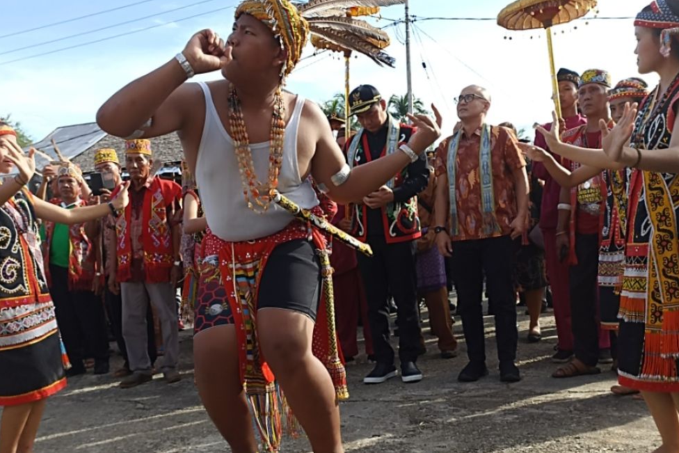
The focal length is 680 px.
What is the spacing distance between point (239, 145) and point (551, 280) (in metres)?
3.54

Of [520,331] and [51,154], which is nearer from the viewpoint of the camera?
[520,331]

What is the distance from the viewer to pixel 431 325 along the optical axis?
6.34 m

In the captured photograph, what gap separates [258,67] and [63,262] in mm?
4788

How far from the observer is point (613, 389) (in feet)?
14.1

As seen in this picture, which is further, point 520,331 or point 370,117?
point 520,331

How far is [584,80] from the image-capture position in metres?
4.97

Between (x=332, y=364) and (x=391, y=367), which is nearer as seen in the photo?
(x=332, y=364)

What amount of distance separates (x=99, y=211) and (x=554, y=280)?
3.49 m

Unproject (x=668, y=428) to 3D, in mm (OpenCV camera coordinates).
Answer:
(1434, 879, 3016)

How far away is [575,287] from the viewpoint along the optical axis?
5.02m

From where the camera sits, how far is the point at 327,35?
10.5ft

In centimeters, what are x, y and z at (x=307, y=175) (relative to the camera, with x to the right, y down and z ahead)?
(-14, -23, 304)

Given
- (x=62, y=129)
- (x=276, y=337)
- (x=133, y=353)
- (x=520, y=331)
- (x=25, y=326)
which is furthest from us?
(x=62, y=129)

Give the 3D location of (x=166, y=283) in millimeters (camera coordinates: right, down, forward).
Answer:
(-1489, 490, 5875)

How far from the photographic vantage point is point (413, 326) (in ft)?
17.1

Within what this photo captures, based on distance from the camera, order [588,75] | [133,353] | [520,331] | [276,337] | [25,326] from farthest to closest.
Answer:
[520,331]
[133,353]
[588,75]
[25,326]
[276,337]

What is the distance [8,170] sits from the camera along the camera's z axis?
3.77 metres

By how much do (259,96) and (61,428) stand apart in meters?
2.93

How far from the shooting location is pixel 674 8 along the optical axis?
3054 mm

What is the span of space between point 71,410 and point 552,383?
348cm

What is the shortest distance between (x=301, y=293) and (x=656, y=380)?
1.56m

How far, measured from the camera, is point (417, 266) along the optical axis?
21.0 feet
